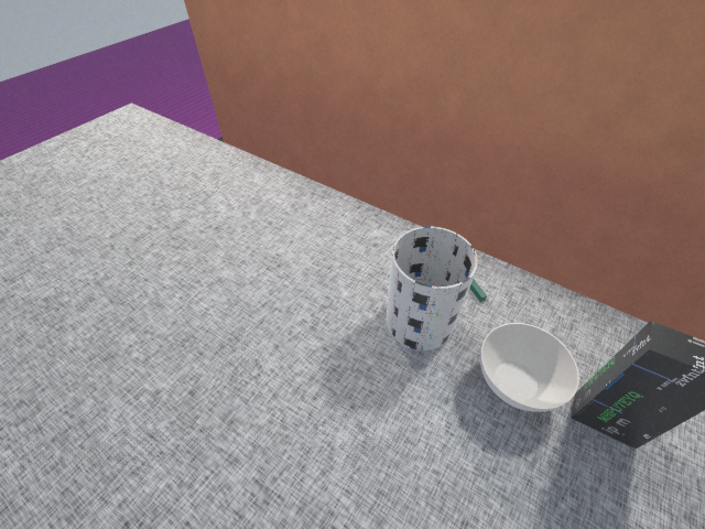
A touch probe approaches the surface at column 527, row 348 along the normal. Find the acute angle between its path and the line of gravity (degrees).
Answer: 53
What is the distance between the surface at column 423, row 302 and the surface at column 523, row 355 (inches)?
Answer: 8.0
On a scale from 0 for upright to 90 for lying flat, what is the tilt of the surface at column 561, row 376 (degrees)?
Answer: 29
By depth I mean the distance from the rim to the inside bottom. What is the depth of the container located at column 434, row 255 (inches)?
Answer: 6.1
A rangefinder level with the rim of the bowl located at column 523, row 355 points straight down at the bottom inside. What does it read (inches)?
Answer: 2.2
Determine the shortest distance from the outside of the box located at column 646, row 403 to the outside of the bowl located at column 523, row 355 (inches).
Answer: 0.7
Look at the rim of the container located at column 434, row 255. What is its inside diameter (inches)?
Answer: 4.4
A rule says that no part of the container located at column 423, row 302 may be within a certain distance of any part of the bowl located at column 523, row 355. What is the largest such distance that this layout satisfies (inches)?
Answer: 1.9
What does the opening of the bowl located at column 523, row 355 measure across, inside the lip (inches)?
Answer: 5.0
